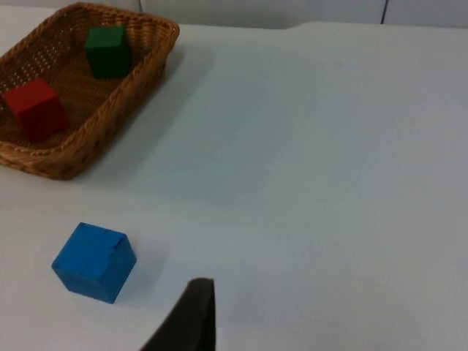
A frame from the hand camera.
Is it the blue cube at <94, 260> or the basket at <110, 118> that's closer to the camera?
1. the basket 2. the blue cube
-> 2
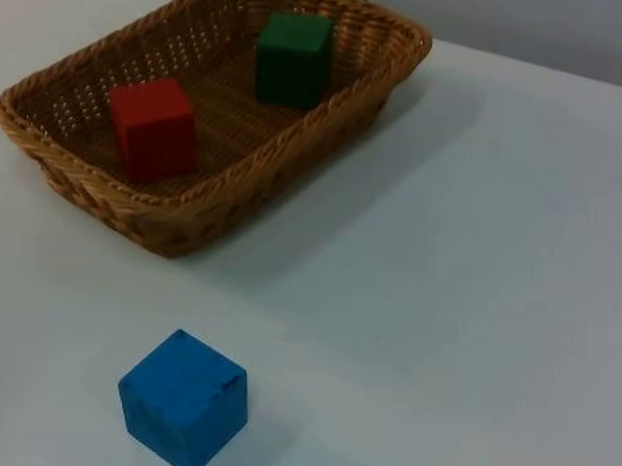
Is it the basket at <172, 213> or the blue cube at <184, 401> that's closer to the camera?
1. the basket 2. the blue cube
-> 2
